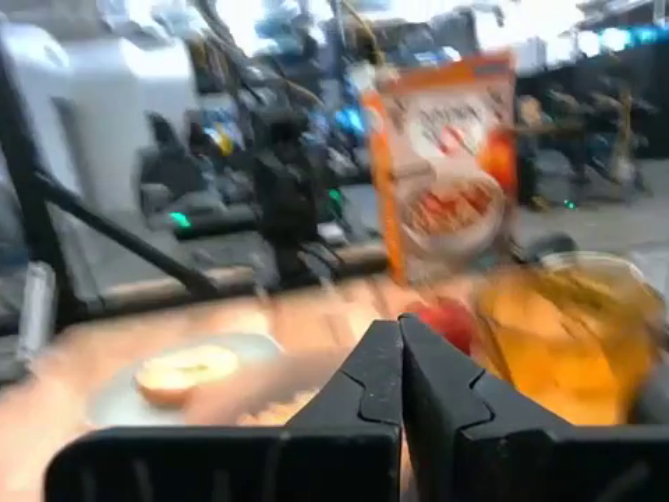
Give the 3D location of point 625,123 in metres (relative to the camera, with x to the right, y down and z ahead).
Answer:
(2.807, -1.232, 4.187)

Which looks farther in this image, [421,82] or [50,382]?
[421,82]

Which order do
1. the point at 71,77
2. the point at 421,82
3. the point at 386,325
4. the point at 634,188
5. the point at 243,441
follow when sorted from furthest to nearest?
the point at 71,77 > the point at 634,188 > the point at 421,82 > the point at 386,325 > the point at 243,441

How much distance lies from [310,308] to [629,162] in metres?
4.725

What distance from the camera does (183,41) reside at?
4.920 metres

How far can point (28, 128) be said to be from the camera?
2.199ft

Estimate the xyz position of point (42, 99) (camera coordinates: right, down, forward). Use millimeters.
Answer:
(-3073, -1597, 4928)

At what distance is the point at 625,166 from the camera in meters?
4.269

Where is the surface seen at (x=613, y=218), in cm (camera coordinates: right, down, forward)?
(242.4, -28.4, 376.8)

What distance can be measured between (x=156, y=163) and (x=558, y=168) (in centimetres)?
405.7

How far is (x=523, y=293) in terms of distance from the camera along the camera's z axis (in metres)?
0.241

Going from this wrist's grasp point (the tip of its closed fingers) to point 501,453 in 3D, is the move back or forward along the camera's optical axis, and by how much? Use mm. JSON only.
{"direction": "back", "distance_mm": 61}

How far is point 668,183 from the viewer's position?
180.85 inches

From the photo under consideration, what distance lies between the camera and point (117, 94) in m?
4.994

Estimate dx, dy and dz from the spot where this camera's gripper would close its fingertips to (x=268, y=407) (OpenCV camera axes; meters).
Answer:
(-0.072, 0.114, 0.278)

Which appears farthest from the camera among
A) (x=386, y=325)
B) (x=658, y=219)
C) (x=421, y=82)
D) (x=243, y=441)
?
(x=658, y=219)

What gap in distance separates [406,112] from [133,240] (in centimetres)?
45.6

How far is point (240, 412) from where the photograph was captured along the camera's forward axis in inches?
14.76

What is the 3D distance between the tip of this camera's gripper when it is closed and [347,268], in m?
0.668

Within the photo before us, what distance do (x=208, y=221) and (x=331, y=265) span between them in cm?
52.2

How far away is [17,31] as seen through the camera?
4717 millimetres

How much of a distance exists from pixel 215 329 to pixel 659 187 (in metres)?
5.311

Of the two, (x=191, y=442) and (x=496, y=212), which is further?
(x=496, y=212)

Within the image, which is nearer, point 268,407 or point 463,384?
point 463,384

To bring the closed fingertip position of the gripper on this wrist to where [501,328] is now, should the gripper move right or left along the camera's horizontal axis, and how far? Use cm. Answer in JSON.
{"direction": "right", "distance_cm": 6.0}

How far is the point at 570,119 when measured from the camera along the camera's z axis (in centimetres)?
439.2

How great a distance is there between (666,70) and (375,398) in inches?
221.27
